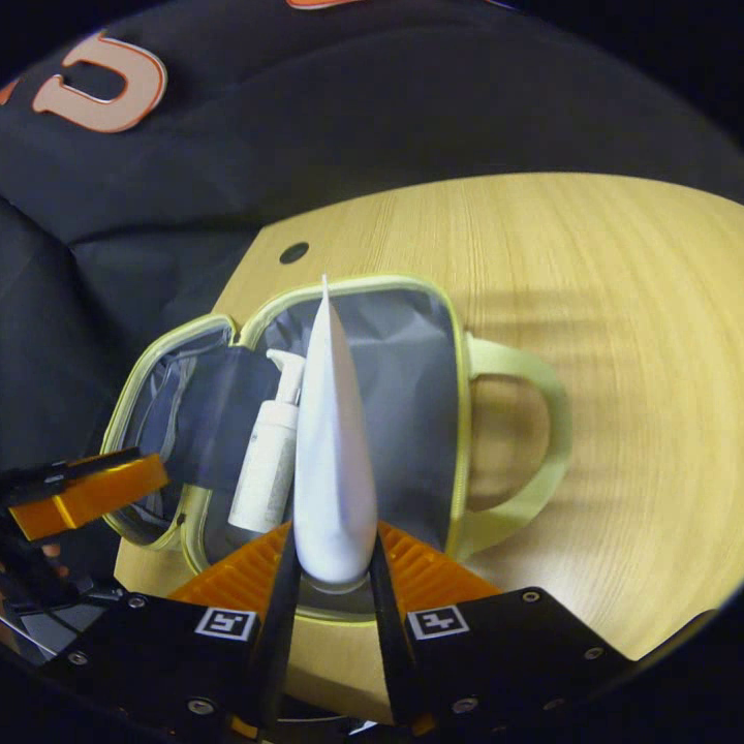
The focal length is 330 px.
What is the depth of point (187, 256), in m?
0.602
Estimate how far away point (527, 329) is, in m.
0.258
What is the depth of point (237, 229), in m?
0.563
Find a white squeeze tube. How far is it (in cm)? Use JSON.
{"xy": [336, 507], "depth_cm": 11.0}
